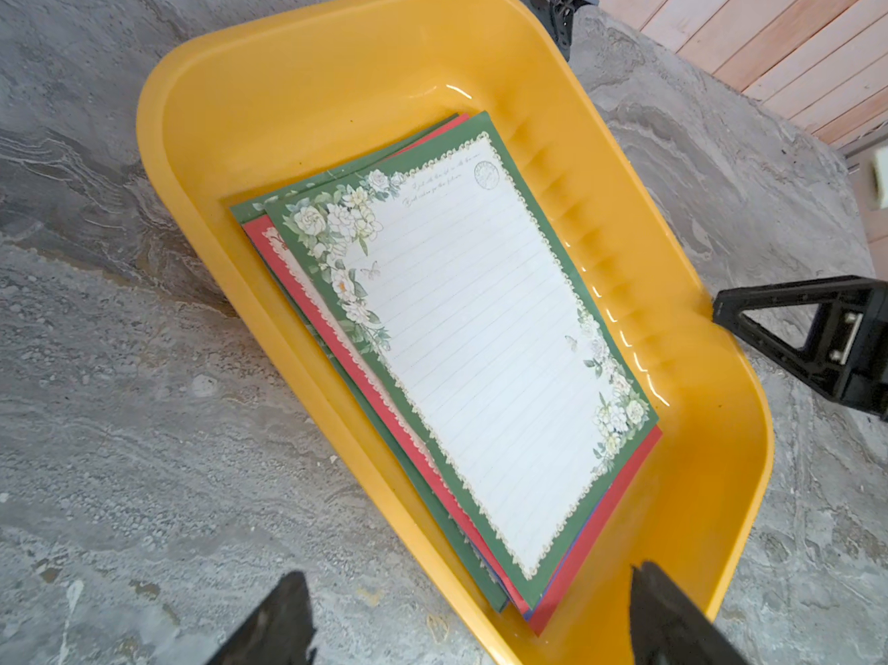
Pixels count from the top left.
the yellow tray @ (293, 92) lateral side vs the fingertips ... left
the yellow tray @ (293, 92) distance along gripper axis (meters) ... 0.19
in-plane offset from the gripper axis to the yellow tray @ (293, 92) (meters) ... 0.09 left; 0.09 up
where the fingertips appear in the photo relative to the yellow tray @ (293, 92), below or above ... below
